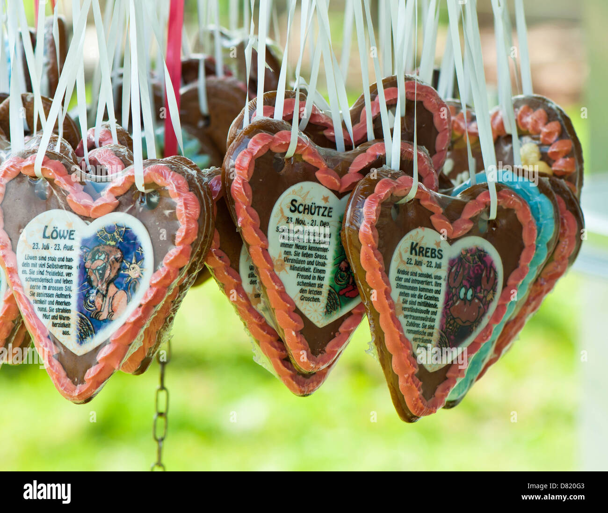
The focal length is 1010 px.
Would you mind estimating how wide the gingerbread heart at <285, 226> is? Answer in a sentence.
To fit around the gingerbread heart at <285, 226>, the fingers should spread 13.5cm.
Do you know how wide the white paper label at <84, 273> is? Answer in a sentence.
The white paper label at <84, 273> has a width of 6.9cm.
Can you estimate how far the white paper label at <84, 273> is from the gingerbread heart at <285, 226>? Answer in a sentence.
The estimated distance from the white paper label at <84, 273> to the gingerbread heart at <285, 226> is 10.8cm.
